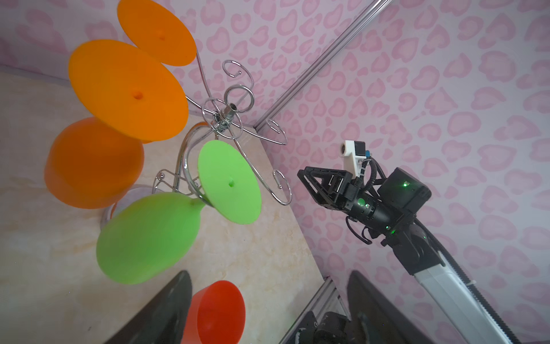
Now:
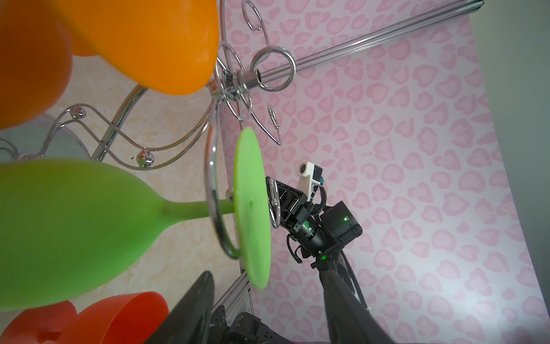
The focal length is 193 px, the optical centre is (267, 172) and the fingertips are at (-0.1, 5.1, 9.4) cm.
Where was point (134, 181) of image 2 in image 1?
[172, 195]
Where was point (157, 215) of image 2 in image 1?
[188, 207]
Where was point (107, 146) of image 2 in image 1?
[177, 188]
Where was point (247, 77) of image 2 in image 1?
[228, 110]
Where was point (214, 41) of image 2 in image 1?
[185, 103]
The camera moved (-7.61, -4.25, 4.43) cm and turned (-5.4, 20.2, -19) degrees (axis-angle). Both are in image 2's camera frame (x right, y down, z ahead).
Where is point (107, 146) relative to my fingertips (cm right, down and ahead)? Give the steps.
Match in image 1: (177, 188)
Lens distortion: small
With the camera's turn undone = (177, 188) rotated by (5.4, -20.2, 19) degrees = (76, 119)
Parallax in x = 76 - 107 = -31 px
Pixels from centre = 76 - 267 = -191 px
Depth = (focal length × move right - pixels from centre × move ahead) / parallax = (193 × (-7.61) - (-191) × 4.43) / (-31) = (-1468.73 - (-846.13)) / (-31) = -622.6 / (-31) = 20.1 cm
Right of the camera = (x - centre x) × depth / focal length = (107 - 267) × 20.1 / 193 = -16.7 cm
Down from the camera = (y - centre y) × depth / focal length = (146 - 172) × 20.1 / 193 = -2.7 cm
From the fingertips = (right, down, depth) - fingertips = (-16.7, -2.7, 20.1) - (-0.1, 5.1, 9.4) = (-16.6, -7.8, 10.7) cm
Is that point where the fingertips would close? no
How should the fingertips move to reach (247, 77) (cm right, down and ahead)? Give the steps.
Match in image 1: (228, 110)
Lens distortion: small
With the camera's turn undone = (228, 110) rotated by (5.4, -20.2, 19) degrees = (178, 56)
Parallax in x = 178 - 247 = -69 px
Pixels from centre = 178 - 267 = -89 px
Depth = (focal length × move right - pixels from centre × move ahead) / parallax = (193 × (-7.61) - (-89) × 4.43) / (-69) = (-1468.73 - (-394.27)) / (-69) = -1074.46 / (-69) = 15.6 cm
Right of the camera ≈ -1.6 cm
Down from the camera ≈ -7.2 cm
From the fingertips = (right, down, depth) - fingertips = (-1.6, -7.2, 15.6) - (-0.1, 5.1, 9.4) = (-1.5, -12.3, 6.2) cm
Is that point where the fingertips would close? no
